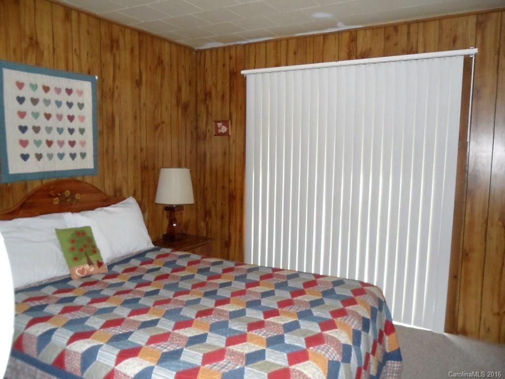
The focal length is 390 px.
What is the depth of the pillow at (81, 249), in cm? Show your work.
Opposite edges: (73, 227), (90, 275)
Real size ≈ 34.6 cm
Size in pixels = √((90 - 73)² + (275 - 227)²) = 51 px
Depth = focal length · real size / size in pixels = 390 · 34.6 / 51 = 264.6 cm
